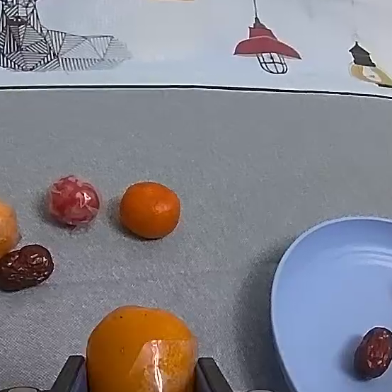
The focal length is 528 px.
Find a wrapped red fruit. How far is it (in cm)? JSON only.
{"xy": [73, 199], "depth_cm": 31.2}
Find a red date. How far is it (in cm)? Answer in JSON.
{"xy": [374, 351], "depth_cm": 26.9}
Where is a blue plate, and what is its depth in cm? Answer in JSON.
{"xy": [309, 280], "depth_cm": 31.3}
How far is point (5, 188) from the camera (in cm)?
34.0
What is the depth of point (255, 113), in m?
0.457
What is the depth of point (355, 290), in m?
0.319
